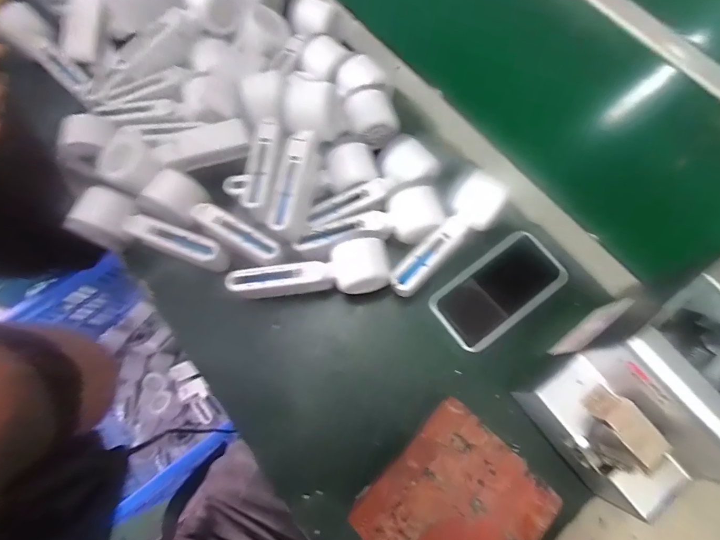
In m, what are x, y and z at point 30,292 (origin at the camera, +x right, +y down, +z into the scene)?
(-0.639, 0.045, 0.763)

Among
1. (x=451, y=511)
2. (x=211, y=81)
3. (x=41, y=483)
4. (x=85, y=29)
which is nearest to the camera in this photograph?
(x=41, y=483)

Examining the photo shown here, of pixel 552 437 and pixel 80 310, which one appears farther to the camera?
pixel 80 310

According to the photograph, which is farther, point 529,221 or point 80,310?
point 80,310

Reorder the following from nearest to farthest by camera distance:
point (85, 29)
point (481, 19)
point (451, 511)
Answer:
point (451, 511)
point (85, 29)
point (481, 19)

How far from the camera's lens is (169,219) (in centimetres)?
41.5

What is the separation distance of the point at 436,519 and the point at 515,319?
210 mm

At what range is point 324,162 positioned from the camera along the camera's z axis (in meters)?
0.41

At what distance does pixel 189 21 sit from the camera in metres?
0.47

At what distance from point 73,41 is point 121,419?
30.71 inches

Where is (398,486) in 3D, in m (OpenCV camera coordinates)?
(0.036, 0.195, 0.323)

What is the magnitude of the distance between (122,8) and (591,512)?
776 millimetres

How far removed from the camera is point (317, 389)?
43.7 cm

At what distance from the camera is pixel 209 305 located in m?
0.43

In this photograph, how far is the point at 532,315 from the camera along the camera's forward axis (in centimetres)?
38.9

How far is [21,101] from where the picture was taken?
51.1 centimetres

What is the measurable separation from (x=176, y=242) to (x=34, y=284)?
566mm

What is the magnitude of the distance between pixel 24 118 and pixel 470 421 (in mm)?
662

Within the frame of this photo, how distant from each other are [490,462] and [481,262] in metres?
0.21

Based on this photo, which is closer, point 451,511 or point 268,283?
point 451,511

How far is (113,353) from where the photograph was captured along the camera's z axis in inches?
35.96

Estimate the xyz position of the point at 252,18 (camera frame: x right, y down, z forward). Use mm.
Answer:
(-129, -307, 468)

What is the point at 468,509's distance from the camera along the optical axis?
309mm
